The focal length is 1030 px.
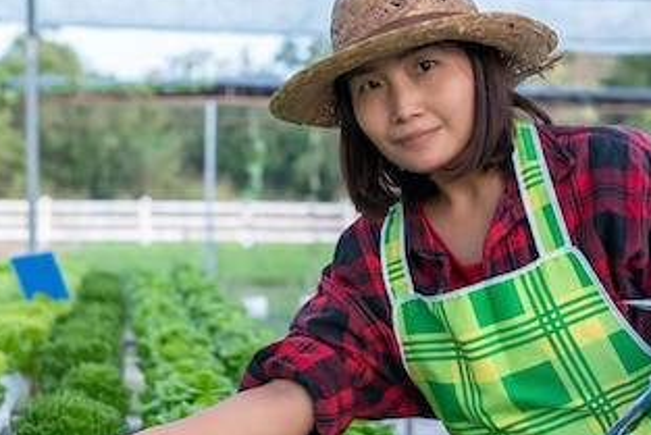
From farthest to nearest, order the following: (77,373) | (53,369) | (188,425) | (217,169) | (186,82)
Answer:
(217,169) → (186,82) → (53,369) → (77,373) → (188,425)

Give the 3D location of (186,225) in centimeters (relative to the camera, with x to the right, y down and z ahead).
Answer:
(-252, 15, 1844)

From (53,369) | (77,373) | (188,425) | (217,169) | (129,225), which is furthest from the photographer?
(217,169)

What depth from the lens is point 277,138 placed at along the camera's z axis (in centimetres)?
2087

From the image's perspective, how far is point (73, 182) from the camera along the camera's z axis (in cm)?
2345

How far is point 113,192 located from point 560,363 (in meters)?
22.4

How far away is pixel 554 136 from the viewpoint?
1.66m

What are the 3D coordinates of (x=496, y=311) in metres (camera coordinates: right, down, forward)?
(0.26, 0.15, 1.60)

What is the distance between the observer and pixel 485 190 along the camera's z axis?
1712mm

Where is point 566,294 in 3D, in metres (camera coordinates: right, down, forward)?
(0.36, 0.12, 1.57)

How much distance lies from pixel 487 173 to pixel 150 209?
17.3 meters

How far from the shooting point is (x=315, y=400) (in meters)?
1.69

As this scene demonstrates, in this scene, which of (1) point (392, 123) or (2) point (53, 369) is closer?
(1) point (392, 123)

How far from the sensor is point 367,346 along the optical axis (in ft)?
5.78

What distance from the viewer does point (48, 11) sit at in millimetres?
7412

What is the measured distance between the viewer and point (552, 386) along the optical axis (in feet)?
5.22

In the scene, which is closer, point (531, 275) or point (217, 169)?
point (531, 275)

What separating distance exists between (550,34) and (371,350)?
602mm

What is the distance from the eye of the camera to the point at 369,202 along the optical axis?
5.92 feet

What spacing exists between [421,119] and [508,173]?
0.20m

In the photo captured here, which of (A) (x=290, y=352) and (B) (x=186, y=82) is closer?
(A) (x=290, y=352)

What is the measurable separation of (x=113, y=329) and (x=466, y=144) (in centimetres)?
283

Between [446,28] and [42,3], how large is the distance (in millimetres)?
6318
